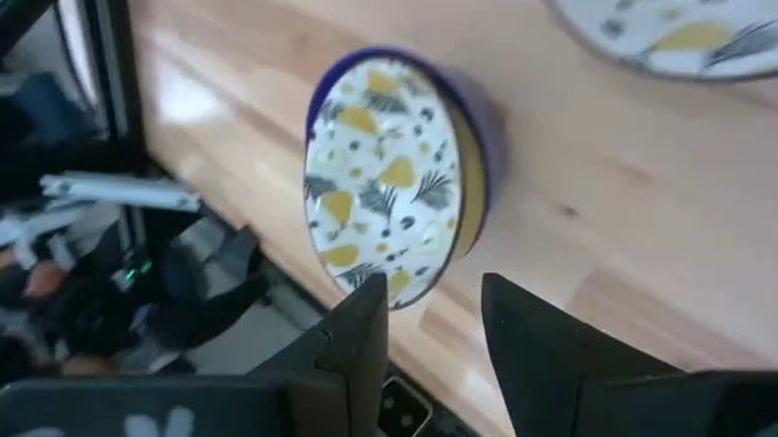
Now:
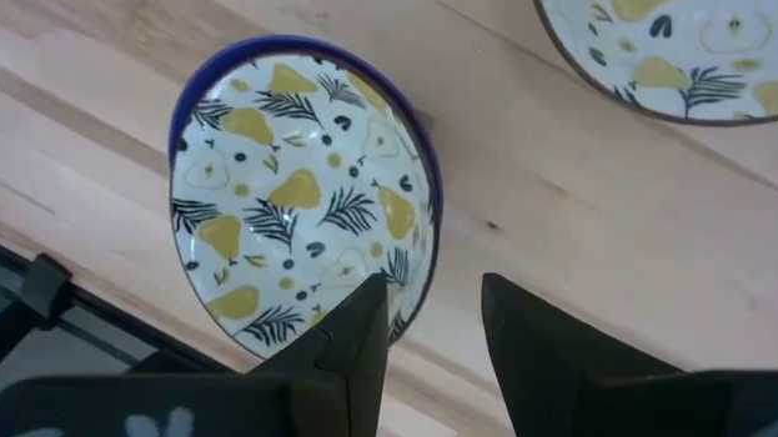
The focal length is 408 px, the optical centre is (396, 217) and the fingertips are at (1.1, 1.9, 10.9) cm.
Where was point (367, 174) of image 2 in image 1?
[447, 158]
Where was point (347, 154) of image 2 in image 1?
[433, 142]
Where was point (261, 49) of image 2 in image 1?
[359, 58]
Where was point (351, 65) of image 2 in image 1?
[415, 66]
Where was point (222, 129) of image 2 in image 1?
[340, 122]
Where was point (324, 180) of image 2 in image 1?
[417, 164]
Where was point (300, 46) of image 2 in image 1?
[382, 53]
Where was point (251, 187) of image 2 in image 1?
[363, 170]
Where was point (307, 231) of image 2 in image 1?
[403, 207]
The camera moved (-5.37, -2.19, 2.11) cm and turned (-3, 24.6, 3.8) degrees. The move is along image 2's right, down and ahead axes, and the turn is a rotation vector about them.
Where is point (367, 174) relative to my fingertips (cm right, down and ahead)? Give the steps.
Match in image 1: (447, 158)
Lens distortion: small
Without the rotation = (447, 158) rotated by (3, -24.6, -3.8) degrees = (262, 135)
Shift in x = 262 - 367 = -105 px
Pixels from centre = 262 - 396 = -134 px
Depth = (focal length * move right - pixels from centre * move ahead) / shift = (408 * (-5.37) - (-134) * 2.11) / (-105) = (-2190.96 - (-282.74)) / (-105) = -1908.22 / (-105) = 18.2 cm
Right of the camera = (x - centre x) * depth / focal length = (367 - 396) * 18.2 / 408 = -1.3 cm
Down from the camera = (y - centre y) * depth / focal length = (174 - 217) * 18.2 / 408 = -1.9 cm
From the fingertips = (right, down, depth) - fingertips = (-1.3, -1.9, 18.2) - (1.1, 1.9, 10.9) = (-2.4, -3.8, 7.3) cm
Is that point where the fingertips would close? no
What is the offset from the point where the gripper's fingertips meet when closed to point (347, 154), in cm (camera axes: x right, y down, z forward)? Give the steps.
Match in image 1: (433, 142)
Lens distortion: small
Without the rotation = (433, 142) rotated by (3, -24.6, -3.8) degrees = (245, 118)
Shift in x = 245 - 347 = -102 px
Pixels from centre = 245 - 396 = -151 px
Depth = (focal length * move right - pixels from centre * move ahead) / shift = (408 * (-5.37) - (-151) * 2.11) / (-102) = (-2190.96 - (-318.61)) / (-102) = -1872.35 / (-102) = 18.4 cm
Right of the camera = (x - centre x) * depth / focal length = (347 - 396) * 18.4 / 408 = -2.2 cm
Down from the camera = (y - centre y) * depth / focal length = (154 - 217) * 18.4 / 408 = -2.8 cm
From the fingertips = (right, down, depth) - fingertips = (-2.2, -2.8, 18.4) - (1.1, 1.9, 10.9) = (-3.3, -4.7, 7.5) cm
Is that point where the fingertips would close? no
